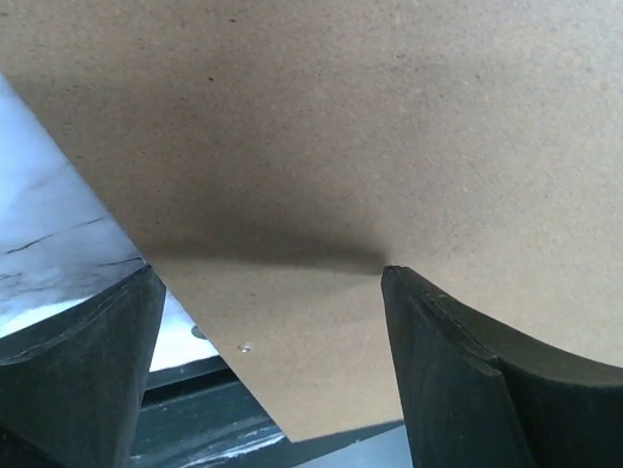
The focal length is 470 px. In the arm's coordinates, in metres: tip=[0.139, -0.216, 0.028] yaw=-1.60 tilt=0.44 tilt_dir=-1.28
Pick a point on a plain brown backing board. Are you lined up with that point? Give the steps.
Plain brown backing board: at (301, 108)
Going straight down, the gripper lands at: (270, 263)
Error right in the picture ≈ 0.009 m
Error up in the picture ≈ 0.055 m
Picture right, in the arm's axes = (cos(yaw), sin(yaw)) = (cos(-1.60), sin(-1.60)) = (-0.029, -1.000)
Picture up, in the arm's axes = (-sin(yaw), cos(yaw)) = (1.000, -0.029)
Move = error right × picture right + error up × picture up = 0.009 × (-0.029, -1.000) + 0.055 × (1.000, -0.029) = (0.055, -0.011) m
Target = tip + move = (0.139, -0.216) + (0.055, -0.011) = (0.194, -0.227) m
Distance to move = √(0.055² + (-0.011)²) = 0.056 m
Lined up (within 0.02 m)? 0.056 ≥ 0.02, so no
